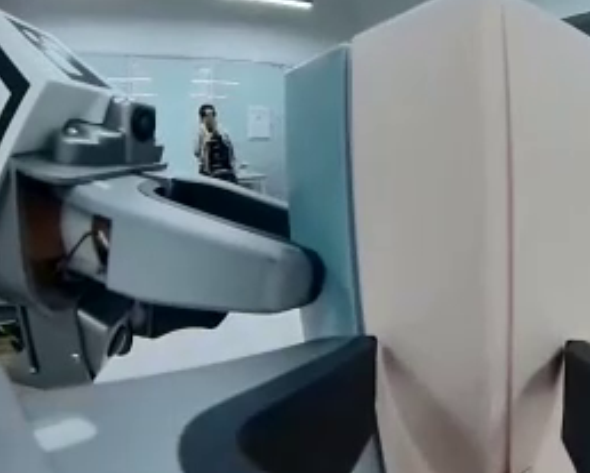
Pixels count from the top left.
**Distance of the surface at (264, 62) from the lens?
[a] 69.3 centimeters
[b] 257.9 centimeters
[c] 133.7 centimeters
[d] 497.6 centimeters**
[d]

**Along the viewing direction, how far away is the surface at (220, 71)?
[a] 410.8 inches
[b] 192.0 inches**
[b]

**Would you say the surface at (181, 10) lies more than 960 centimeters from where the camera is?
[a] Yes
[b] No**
[b]

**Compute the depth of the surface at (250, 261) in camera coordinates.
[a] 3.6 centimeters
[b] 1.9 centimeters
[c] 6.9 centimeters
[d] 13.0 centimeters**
[d]

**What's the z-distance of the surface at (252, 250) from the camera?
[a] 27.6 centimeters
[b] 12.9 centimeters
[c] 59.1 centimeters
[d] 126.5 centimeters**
[b]

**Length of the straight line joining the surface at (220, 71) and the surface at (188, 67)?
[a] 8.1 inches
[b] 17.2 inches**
[b]

